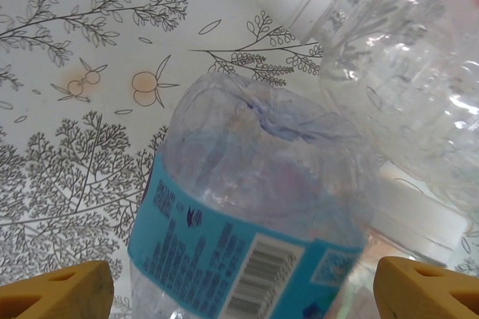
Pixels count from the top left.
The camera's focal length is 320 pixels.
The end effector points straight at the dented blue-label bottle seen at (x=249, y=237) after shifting 0.1cm to the right and 1.8cm up.
